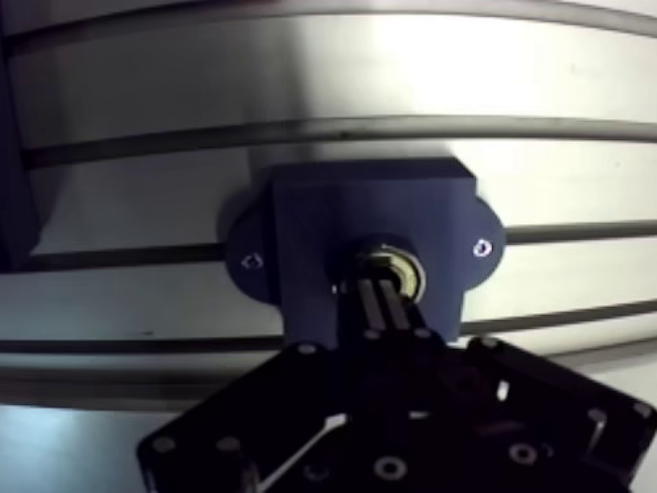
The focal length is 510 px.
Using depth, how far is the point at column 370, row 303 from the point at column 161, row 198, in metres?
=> Roughly 0.098 metres in a straight line.
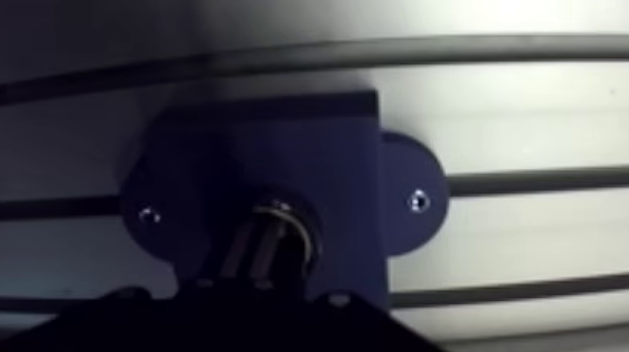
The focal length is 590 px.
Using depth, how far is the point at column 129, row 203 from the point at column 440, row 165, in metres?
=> Roughly 0.111 metres in a straight line.
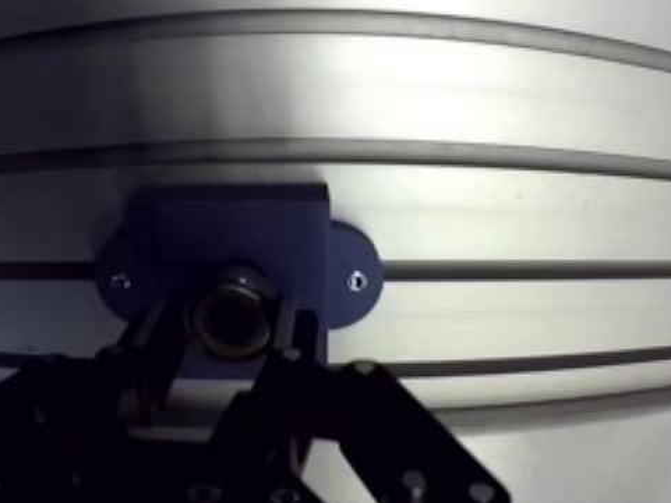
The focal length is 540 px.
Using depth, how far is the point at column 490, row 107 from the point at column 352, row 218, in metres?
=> Roughly 0.070 metres in a straight line.
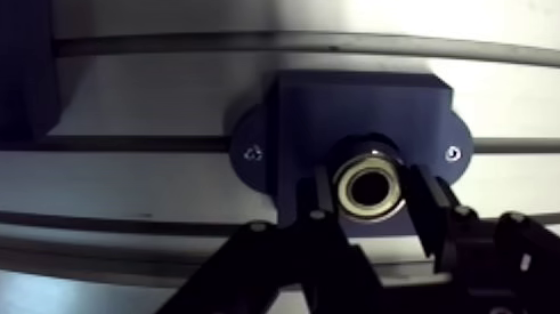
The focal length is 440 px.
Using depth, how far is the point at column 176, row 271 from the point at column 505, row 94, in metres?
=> Roughly 0.202 metres in a straight line.
